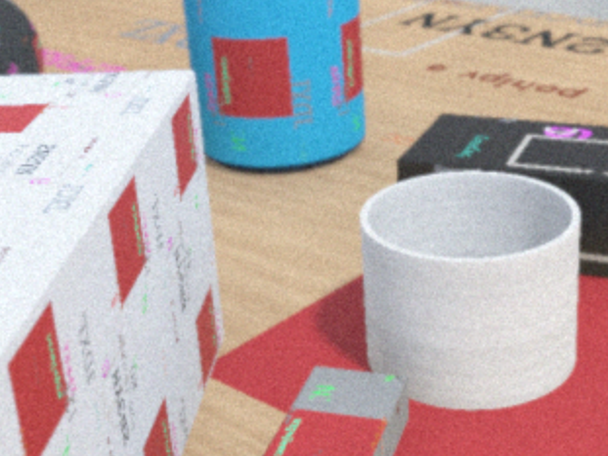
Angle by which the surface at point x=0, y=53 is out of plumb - 33°
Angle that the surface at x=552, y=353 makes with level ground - 90°
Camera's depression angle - 25°
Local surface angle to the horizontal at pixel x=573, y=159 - 0°
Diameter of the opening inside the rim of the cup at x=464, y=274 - 51 mm
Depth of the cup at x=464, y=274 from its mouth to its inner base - 38 mm
